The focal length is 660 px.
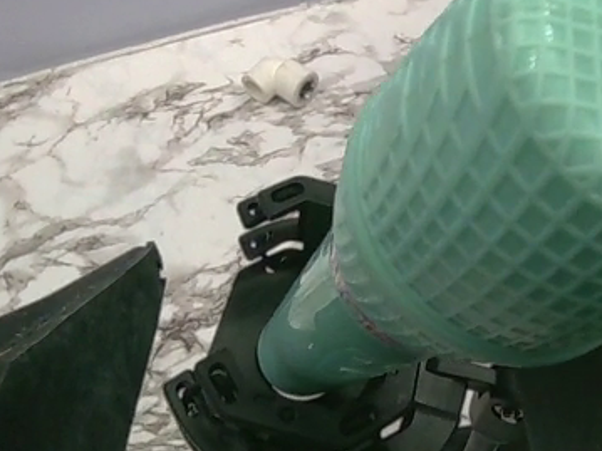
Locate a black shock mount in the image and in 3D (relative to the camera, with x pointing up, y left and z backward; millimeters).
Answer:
(304, 426), at (-55, -1, -186)

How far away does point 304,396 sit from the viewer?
190mm

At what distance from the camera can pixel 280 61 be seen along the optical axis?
24.46 inches

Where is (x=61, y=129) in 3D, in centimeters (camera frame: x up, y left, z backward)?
(9.1, 22.6, -63.8)

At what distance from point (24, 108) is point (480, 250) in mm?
667

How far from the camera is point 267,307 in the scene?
0.714 ft

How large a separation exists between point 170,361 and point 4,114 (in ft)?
1.041

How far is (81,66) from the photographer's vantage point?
684 mm

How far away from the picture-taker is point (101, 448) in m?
0.123

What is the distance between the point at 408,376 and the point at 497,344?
12.6cm

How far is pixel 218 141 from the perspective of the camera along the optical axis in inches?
24.35

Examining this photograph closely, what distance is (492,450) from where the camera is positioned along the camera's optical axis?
288 mm

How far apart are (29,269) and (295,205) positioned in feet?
1.328

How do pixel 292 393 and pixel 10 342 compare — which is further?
pixel 292 393

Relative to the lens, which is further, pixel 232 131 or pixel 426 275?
pixel 232 131

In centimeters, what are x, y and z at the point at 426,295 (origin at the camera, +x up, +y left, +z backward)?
(-0.9, -1.6, -8.1)

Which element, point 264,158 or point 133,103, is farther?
point 133,103

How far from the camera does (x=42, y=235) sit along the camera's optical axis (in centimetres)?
57.5
